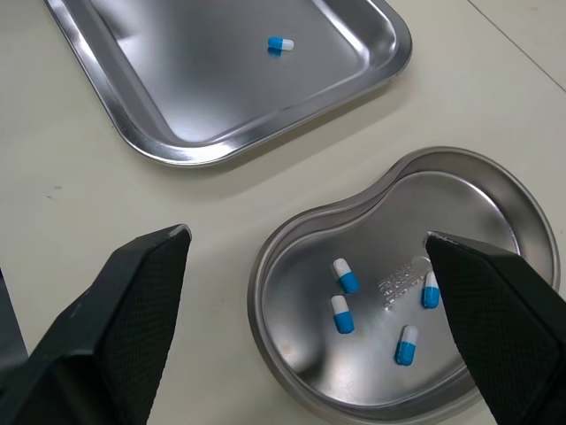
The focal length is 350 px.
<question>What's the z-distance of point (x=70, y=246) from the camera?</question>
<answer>Roughly 189 mm.</answer>
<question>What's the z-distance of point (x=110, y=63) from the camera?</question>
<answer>Roughly 225 mm.</answer>
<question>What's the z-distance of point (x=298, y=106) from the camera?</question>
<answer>Roughly 206 mm.</answer>
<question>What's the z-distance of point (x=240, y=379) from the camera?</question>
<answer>Roughly 167 mm.</answer>
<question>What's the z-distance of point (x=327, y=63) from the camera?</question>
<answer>Roughly 252 mm.</answer>
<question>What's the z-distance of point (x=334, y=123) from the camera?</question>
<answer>Roughly 233 mm.</answer>
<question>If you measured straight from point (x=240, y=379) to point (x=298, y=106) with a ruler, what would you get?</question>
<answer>Around 153 mm, point to point.</answer>
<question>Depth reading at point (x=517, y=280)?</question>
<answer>Roughly 68 mm.</answer>
